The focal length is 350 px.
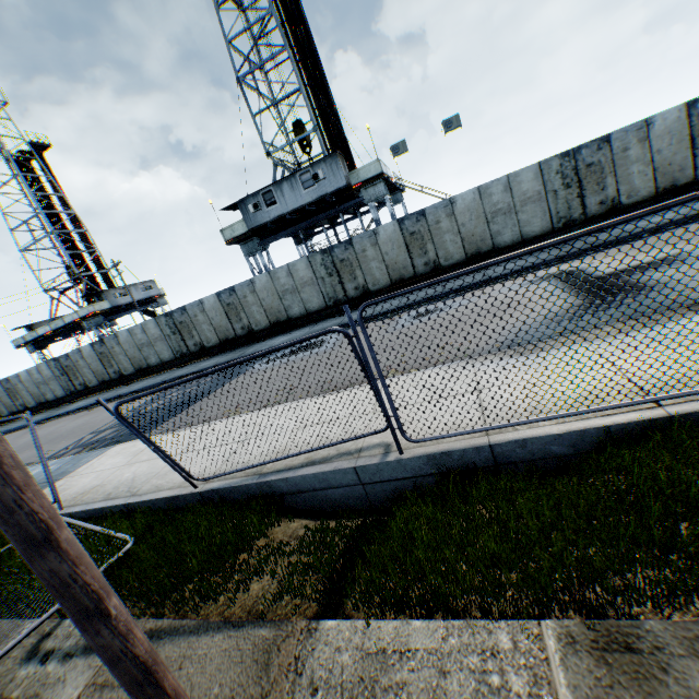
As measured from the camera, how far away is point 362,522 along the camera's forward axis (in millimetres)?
4180

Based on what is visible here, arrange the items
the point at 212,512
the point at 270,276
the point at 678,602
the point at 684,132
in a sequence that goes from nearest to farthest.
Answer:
the point at 678,602
the point at 212,512
the point at 684,132
the point at 270,276

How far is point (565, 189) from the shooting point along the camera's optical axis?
14453 mm

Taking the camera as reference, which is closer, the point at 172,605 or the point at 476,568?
the point at 476,568

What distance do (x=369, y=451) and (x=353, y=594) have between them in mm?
2085

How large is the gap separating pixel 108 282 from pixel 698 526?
5084 cm

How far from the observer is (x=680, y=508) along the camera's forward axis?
2.73m

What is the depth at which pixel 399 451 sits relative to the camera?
4848 mm

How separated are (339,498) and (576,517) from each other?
10.4 ft

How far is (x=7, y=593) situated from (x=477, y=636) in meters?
6.69

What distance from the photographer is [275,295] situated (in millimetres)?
19266

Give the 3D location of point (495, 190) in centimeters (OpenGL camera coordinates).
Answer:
(628, 685, -1506)

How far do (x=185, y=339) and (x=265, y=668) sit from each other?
2150 centimetres

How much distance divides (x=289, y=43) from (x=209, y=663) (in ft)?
97.7

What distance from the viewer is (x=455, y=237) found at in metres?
16.1

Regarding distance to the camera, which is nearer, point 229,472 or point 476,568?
point 476,568

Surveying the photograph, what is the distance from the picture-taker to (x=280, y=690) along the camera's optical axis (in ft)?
8.64

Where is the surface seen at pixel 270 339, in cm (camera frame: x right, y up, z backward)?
(-441, 58, -1947)

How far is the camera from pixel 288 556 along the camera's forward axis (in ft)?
13.4

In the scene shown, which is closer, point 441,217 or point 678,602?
point 678,602

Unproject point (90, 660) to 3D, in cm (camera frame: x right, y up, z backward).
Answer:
(-262, -314, -353)

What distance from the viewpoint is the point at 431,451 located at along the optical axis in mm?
4680

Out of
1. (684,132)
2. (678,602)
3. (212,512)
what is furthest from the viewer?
(684,132)
